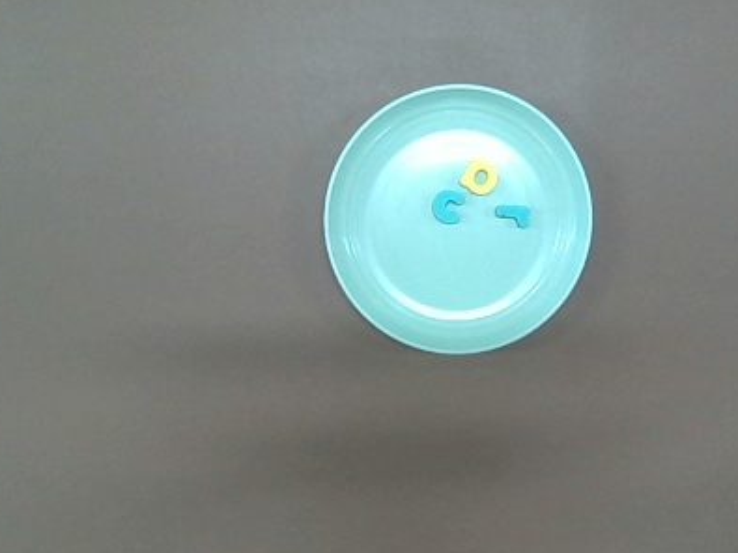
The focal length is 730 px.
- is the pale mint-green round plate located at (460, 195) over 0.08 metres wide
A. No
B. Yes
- B.
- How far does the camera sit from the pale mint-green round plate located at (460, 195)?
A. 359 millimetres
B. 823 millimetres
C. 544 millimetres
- C.
